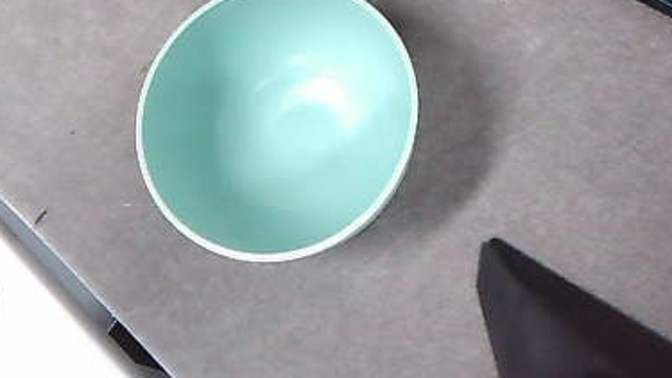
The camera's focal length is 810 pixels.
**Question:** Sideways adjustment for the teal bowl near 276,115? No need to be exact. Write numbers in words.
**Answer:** right: nineteen millimetres

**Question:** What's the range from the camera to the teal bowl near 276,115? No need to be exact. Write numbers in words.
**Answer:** three hundred seventy-seven millimetres

